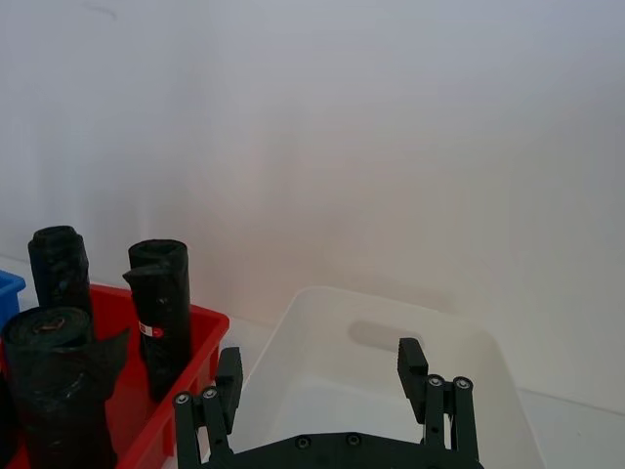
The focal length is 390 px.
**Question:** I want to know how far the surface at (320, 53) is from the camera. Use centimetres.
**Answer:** 36.4 cm

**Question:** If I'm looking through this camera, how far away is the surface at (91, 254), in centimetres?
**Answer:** 53.9 cm

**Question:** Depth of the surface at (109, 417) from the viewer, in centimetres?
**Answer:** 35.6 cm

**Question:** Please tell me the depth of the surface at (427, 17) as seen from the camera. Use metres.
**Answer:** 0.330 m

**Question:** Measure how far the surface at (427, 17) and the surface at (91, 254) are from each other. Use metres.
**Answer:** 0.509 m

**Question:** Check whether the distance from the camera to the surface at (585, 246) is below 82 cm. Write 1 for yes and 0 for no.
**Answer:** 1

